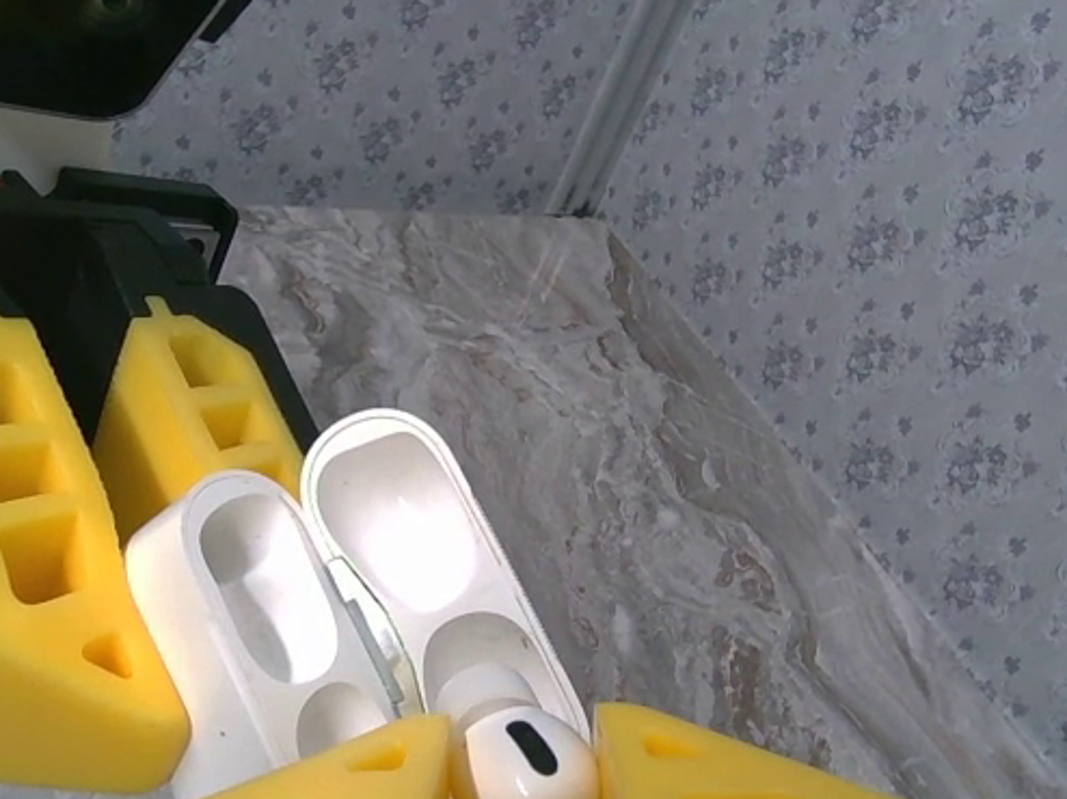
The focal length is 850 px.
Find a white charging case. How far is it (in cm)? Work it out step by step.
Position in the image: (312, 623)
Edge pixels: (157, 643), (510, 568)
Apparent size = sqrt((510 - 157)**2 + (643 - 568)**2) = 361 px
Actual size ~ 4.6 cm
Distance = focal length * actual size / apparent size = 850 * 4.6 / 361 = 10.8 cm
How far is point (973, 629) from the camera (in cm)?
61.3
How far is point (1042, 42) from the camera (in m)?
0.54
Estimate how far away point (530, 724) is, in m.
0.09
